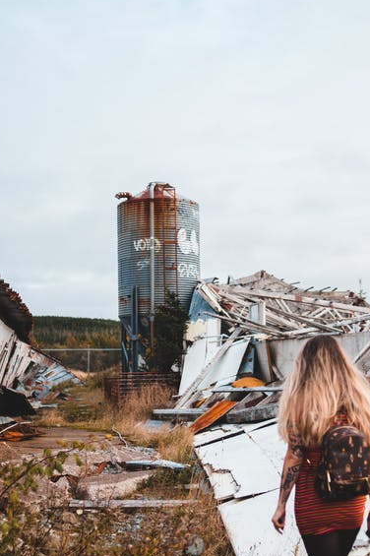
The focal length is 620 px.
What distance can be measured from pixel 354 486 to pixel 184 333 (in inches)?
630

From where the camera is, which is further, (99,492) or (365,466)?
(99,492)

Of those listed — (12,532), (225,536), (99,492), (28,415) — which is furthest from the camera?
(28,415)

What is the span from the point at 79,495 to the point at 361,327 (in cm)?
640

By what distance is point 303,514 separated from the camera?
3.24 meters

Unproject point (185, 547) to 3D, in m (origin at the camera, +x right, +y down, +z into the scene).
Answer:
(0.00, 1.37, 3.10)

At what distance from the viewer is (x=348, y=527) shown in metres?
3.19

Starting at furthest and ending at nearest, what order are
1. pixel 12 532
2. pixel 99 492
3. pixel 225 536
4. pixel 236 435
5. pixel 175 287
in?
1. pixel 175 287
2. pixel 236 435
3. pixel 99 492
4. pixel 225 536
5. pixel 12 532

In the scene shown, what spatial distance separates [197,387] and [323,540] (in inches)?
451

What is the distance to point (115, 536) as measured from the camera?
5299 millimetres

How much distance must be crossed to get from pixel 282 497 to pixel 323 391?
0.63 meters

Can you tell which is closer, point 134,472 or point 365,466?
point 365,466

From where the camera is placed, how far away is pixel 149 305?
20.8 m

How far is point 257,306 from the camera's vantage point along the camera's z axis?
15542 millimetres

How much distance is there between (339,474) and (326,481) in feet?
0.25

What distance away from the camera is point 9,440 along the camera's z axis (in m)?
10.9

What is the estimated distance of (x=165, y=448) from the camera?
9935 millimetres

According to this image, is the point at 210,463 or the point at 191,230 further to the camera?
the point at 191,230

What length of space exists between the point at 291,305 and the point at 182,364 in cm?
374

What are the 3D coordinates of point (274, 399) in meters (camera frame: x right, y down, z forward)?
(1.52, 2.07, 10.55)

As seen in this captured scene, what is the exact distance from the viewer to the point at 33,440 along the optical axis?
437 inches

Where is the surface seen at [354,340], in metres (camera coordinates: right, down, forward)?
(3.00, 1.12, 10.99)

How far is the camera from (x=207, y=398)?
525 inches
